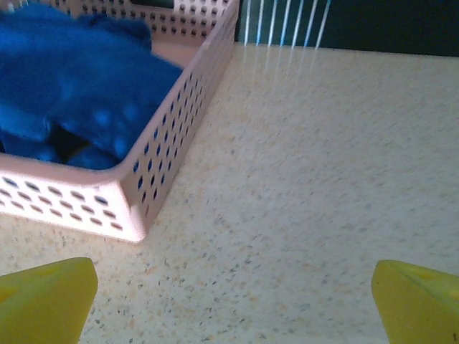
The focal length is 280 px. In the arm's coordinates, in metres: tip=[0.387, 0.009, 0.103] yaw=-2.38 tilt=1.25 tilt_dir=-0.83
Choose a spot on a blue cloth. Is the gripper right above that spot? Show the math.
Blue cloth: pixel (84, 77)
Going straight down, the gripper lands at: (224, 343)
Offset right in the image ≈ -0.121 m
Offset up in the image ≈ 0.171 m
Image right, in the arm's axes = (cos(yaw), sin(yaw)) = (cos(-2.38), sin(-2.38)) = (-0.724, -0.690)
Image up, in the arm's axes = (-sin(yaw), cos(yaw)) = (0.690, -0.724)
Move = offset right × image right + offset up × image up = -0.121 × (-0.724, -0.690) + 0.171 × (0.690, -0.724) = (0.206, -0.040) m
Goal = tip + move = (0.387, 0.009) + (0.206, -0.040) = (0.593, -0.031) m
Length of the move = √(0.206² + (-0.040)²) = 0.210 m
Lined up (within 0.02 m)? 0.210 ≥ 0.02, so no
